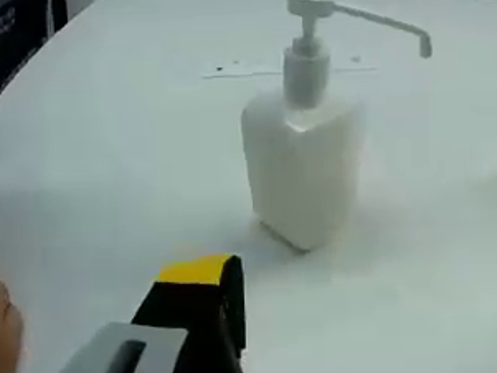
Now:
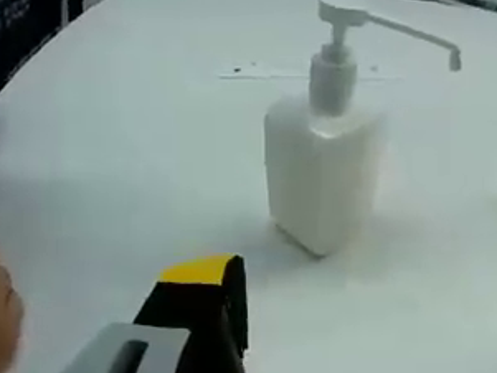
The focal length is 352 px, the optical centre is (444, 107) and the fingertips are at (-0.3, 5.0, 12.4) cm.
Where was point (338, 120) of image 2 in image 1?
[312, 112]
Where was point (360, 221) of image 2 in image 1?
[344, 214]
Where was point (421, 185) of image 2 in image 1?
[405, 174]
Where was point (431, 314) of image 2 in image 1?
[419, 305]
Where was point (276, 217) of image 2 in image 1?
[260, 213]
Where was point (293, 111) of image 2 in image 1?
[268, 106]
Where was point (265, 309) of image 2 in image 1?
[259, 307]
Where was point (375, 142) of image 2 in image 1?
[354, 133]
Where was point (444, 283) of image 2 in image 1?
[431, 272]
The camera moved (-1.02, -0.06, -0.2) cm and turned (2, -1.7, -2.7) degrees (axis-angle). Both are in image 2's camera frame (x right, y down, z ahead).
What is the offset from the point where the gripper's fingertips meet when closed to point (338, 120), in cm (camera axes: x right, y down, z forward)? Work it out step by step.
In image 1: (312, 112)
Lens distortion: too large to triangulate
Depth ≈ 21.5 cm
Right of the camera ≈ -6.7 cm
Down from the camera ≈ 0.8 cm
From the fingertips = (right, down, depth) - fingertips = (-6.7, 0.8, 21.5) - (-0.3, 5.0, 12.4) = (-6.4, -4.2, 9.1) cm
Between the fingers? no
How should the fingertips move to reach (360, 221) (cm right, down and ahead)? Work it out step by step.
In image 1: (344, 214)
Lens distortion: too large to triangulate
Depth ≈ 28.3 cm
Right of the camera ≈ -7.2 cm
Down from the camera ≈ 9.8 cm
From the fingertips = (right, down, depth) - fingertips = (-7.2, 9.8, 28.3) - (-0.3, 5.0, 12.4) = (-6.9, 4.8, 15.9) cm
Between the fingers? no
